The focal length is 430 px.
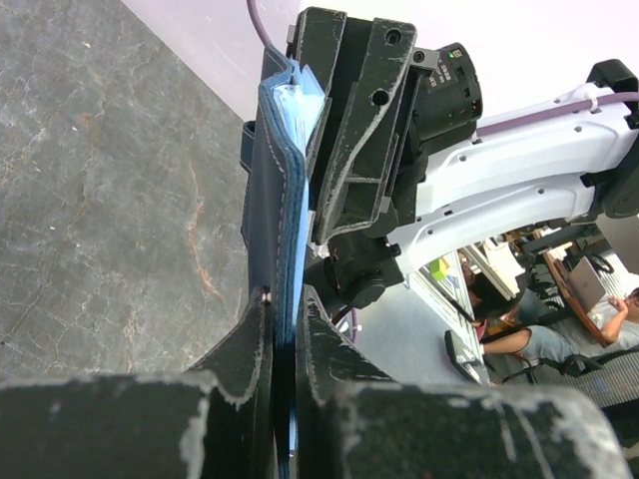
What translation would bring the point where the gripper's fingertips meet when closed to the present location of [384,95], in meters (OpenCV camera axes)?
(0.042, -0.086, 0.053)

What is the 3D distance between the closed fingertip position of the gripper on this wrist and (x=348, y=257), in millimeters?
315

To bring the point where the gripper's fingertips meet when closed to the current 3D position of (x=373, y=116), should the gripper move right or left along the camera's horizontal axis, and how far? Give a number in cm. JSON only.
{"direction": "right", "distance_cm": 3.6}

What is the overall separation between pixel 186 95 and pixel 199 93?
0.035m

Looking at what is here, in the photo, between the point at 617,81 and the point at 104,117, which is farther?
the point at 104,117

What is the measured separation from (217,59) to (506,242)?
1.132 metres

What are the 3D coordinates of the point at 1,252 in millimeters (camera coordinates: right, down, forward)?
(-230, 10, 295)

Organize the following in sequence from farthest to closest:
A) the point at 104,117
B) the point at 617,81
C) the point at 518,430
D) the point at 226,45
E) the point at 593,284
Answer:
the point at 593,284 > the point at 226,45 > the point at 104,117 > the point at 617,81 > the point at 518,430

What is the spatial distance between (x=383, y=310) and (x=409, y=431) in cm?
70.0

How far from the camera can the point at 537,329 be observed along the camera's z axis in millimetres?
3106

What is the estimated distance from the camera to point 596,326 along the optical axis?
3043mm

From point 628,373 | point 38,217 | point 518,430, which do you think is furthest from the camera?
point 628,373

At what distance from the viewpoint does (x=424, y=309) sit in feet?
2.822

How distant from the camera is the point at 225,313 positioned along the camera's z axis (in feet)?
1.442

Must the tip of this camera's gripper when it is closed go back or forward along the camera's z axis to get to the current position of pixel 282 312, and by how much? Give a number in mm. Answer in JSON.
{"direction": "back", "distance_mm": 43}

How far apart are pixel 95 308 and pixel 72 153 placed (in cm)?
15.8

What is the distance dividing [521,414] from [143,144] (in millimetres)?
502

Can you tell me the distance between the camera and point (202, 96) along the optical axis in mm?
627

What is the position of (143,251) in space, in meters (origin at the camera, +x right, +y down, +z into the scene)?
(-0.166, 0.012, 0.396)

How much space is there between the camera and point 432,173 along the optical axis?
1.161 feet

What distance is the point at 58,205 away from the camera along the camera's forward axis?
35.1 centimetres

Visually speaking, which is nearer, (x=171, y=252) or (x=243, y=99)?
(x=171, y=252)

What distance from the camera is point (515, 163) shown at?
0.369 metres

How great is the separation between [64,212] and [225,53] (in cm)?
41.1

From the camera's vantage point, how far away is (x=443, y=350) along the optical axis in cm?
82.5

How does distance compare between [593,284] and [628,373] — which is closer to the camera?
[593,284]

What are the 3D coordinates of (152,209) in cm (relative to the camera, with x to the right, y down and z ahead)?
(-17.2, -3.1, 43.3)
